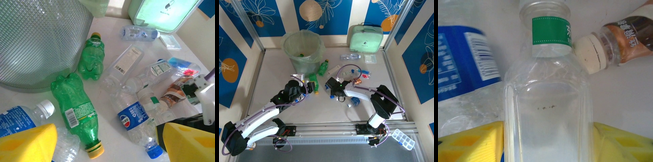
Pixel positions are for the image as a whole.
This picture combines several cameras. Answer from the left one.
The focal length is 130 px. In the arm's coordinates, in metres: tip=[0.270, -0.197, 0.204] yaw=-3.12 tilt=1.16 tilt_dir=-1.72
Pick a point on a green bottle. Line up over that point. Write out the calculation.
Green bottle: pixel (75, 101)
Spot straight below the gripper: (76, 160)
Offset right in the picture ≈ -0.017 m
Offset up in the picture ≈ 0.088 m
Picture right, in the arm's axes = (cos(yaw), sin(yaw)) = (cos(-3.12), sin(-3.12)) = (-1.000, -0.022)
Picture up, in the arm's axes = (-sin(yaw), cos(yaw)) = (0.022, -1.000)
Move = offset right × picture right + offset up × picture up = -0.017 × (-1.000, -0.022) + 0.088 × (0.022, -1.000) = (0.019, -0.088) m
Goal = tip + move = (0.270, -0.197) + (0.019, -0.088) = (0.289, -0.285) m
Distance to move = √(0.019² + (-0.088)²) = 0.090 m
Lined up before moving (within 0.02 m)? 0.090 ≥ 0.02, so no
